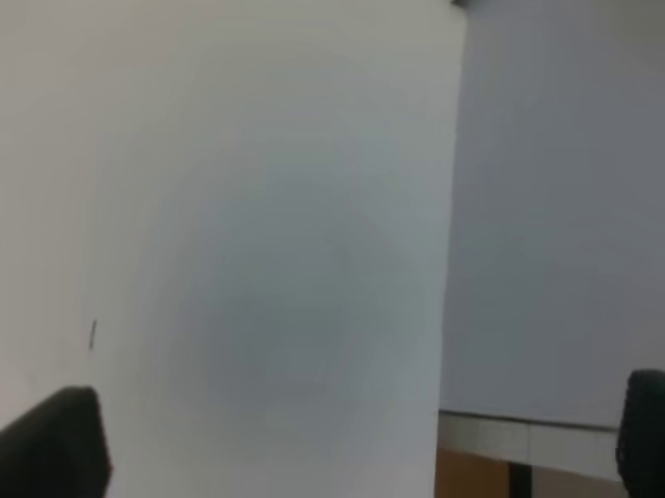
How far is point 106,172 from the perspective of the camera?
454 mm

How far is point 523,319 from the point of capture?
1.616 ft

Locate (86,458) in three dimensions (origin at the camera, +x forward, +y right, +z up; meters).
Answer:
(0.112, -0.043, -0.036)

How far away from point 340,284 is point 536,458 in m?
0.198

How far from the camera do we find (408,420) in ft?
1.696

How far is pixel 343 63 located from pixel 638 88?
0.783 feet

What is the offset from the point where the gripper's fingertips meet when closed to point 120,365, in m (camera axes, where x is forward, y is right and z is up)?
(0.316, -0.150, -0.047)

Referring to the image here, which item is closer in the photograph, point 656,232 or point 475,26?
point 656,232

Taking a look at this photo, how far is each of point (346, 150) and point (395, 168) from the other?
1.94 inches

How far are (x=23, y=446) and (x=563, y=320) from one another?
1.402 feet

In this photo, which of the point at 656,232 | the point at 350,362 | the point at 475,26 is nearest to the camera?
the point at 656,232

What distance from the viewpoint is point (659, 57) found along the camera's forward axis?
43.3 centimetres

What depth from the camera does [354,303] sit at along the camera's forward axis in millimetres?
517

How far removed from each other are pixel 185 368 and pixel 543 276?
0.278 meters

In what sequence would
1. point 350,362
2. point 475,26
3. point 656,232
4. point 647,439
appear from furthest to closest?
point 475,26, point 350,362, point 656,232, point 647,439

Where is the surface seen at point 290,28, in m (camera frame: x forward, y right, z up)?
(0.539, -0.034, 0.192)

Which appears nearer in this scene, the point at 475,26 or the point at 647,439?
the point at 647,439

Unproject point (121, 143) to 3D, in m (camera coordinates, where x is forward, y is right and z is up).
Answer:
(0.462, -0.153, 0.080)

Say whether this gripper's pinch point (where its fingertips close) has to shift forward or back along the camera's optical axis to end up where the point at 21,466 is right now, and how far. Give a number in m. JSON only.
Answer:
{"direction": "back", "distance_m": 0.028}

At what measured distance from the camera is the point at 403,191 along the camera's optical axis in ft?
1.828

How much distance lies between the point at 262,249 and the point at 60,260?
145 millimetres

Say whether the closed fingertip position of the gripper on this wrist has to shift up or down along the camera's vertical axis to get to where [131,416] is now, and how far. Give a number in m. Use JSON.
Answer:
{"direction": "down", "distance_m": 0.082}

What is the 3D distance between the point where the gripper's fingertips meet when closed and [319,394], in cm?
37.9

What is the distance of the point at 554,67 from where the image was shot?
0.508 m

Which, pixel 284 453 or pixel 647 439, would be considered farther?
pixel 284 453

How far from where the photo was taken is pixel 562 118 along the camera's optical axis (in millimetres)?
492

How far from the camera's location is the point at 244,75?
0.513m
